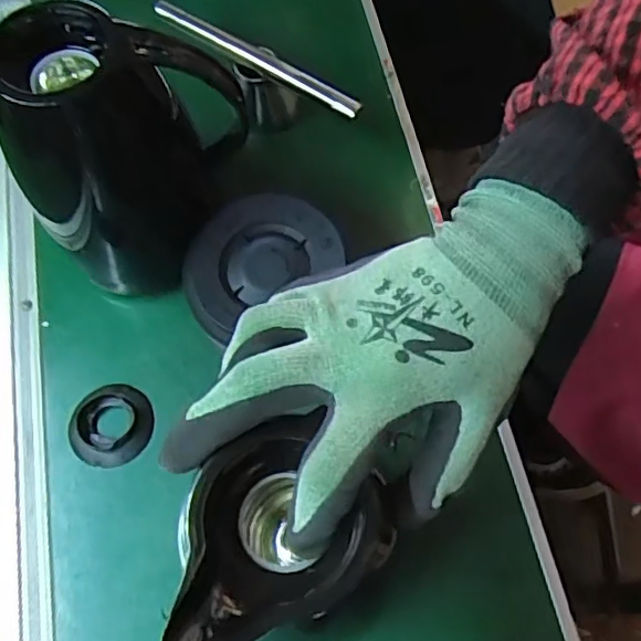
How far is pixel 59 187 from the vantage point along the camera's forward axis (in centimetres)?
41.1

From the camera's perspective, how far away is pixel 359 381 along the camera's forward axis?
25.2 cm

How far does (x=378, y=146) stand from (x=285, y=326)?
342mm

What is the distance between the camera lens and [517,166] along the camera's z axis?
0.267 m

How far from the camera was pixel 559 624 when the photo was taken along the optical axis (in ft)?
1.379

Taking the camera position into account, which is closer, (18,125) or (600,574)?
(18,125)

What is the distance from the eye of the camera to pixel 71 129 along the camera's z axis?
0.365 m

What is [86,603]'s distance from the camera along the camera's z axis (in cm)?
43.0

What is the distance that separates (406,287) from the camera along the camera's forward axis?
26.5 centimetres

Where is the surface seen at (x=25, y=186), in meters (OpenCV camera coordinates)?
(-0.189, -0.086, 0.411)

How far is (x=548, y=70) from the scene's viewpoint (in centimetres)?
27.4

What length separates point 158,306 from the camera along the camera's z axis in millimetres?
511

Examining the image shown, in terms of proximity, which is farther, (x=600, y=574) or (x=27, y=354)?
(x=600, y=574)

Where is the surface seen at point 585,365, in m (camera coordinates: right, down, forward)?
(0.186, 0.031, 0.451)

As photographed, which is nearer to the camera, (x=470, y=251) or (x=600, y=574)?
(x=470, y=251)

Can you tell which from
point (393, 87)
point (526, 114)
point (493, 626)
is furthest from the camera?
point (393, 87)

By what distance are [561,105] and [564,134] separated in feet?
0.043

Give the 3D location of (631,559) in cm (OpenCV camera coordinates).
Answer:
(40.4, 31.1, 83.4)

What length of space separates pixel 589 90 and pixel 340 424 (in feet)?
0.553

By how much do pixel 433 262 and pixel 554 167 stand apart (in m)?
0.062

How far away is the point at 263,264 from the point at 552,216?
0.801ft

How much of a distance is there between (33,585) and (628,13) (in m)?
0.482

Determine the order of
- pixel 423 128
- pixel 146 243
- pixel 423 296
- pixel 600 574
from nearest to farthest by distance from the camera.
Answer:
pixel 423 296
pixel 146 243
pixel 600 574
pixel 423 128
